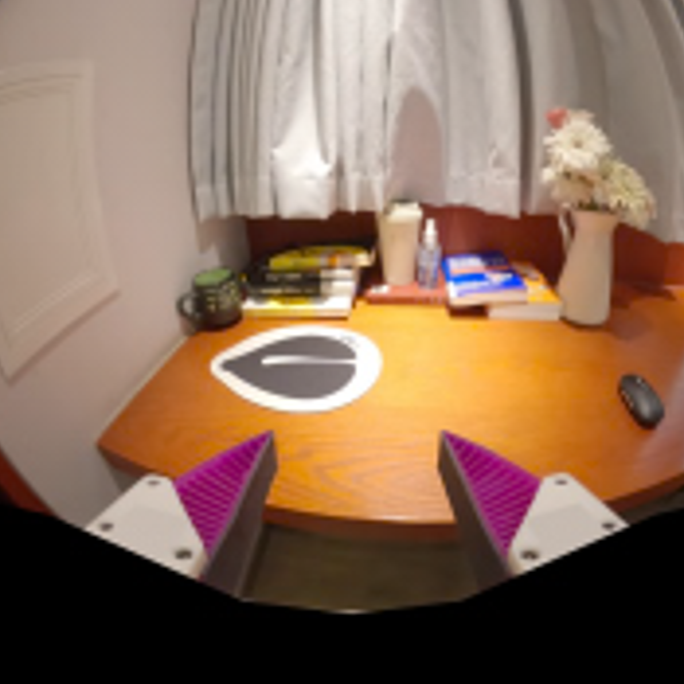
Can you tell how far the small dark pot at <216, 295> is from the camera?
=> Around 584 mm.
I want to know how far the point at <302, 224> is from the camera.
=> 774 mm from the camera.
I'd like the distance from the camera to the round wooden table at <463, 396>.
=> It's about 427 mm away.
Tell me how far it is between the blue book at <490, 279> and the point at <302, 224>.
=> My estimate is 445 mm.
